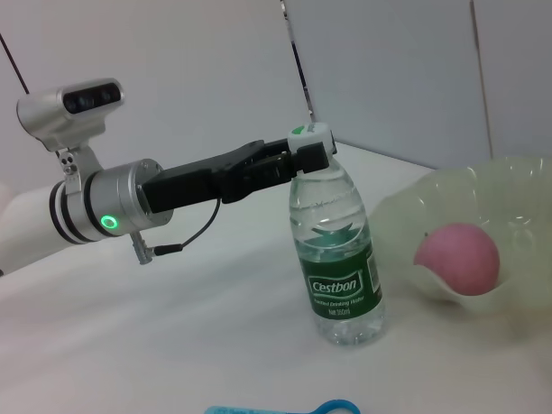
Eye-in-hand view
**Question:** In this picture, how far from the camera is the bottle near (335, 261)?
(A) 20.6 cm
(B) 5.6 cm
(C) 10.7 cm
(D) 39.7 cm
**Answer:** (D) 39.7 cm

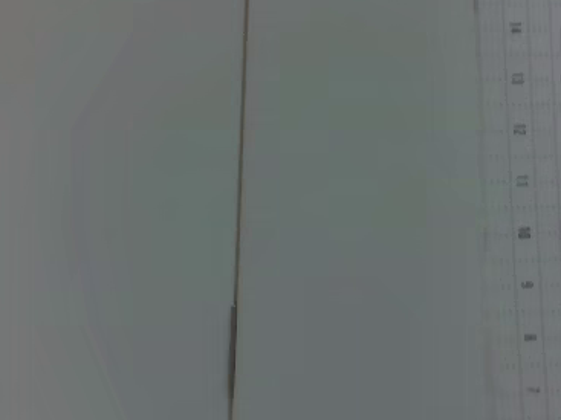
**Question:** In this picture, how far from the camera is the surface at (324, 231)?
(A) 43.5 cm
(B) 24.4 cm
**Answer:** (A) 43.5 cm

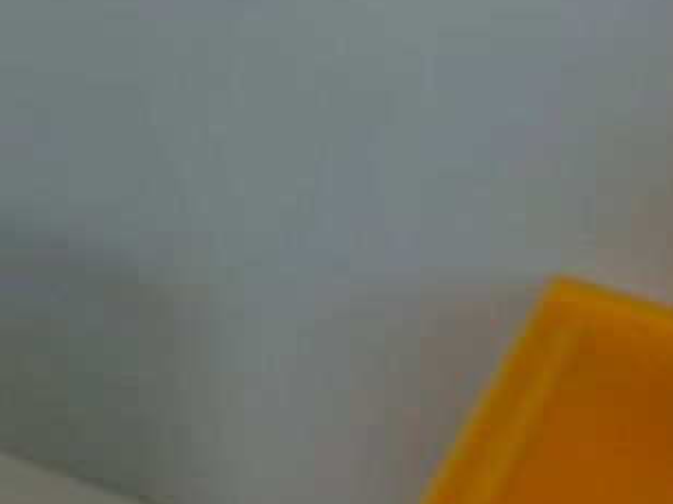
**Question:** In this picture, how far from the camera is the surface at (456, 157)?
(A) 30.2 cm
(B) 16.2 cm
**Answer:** (A) 30.2 cm

